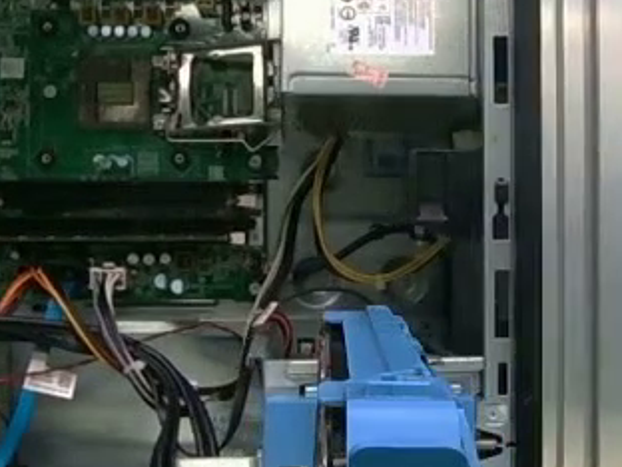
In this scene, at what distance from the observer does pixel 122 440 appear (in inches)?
18.52

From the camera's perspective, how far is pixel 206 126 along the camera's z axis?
44.0 cm

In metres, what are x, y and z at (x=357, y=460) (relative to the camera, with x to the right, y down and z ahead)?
(0.007, 0.033, 0.116)

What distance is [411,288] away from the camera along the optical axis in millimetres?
459

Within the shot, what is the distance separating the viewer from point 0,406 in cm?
40.7

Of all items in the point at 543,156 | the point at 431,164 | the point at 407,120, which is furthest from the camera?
the point at 407,120

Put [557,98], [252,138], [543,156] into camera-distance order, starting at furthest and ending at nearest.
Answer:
1. [557,98]
2. [252,138]
3. [543,156]

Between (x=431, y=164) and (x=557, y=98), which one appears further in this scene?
(x=557, y=98)

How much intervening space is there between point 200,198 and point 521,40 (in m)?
0.210

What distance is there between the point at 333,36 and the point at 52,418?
0.289 m

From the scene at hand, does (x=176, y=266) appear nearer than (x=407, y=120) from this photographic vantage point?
No

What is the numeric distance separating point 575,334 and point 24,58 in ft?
1.194

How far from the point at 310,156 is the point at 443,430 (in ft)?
1.163

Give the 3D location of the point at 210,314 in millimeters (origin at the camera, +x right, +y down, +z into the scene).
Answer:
(-58, 47, 463)

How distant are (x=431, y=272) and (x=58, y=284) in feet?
0.678

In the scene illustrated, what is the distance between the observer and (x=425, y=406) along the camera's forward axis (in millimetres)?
126

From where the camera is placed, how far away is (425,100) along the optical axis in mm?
329

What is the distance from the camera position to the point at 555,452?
482 mm

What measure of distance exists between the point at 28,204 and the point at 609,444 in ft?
1.223

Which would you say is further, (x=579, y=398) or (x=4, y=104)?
(x=579, y=398)

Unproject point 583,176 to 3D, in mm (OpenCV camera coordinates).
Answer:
(168, -35, 482)

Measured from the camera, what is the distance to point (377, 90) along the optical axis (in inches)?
12.44

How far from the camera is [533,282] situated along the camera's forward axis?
0.998 ft
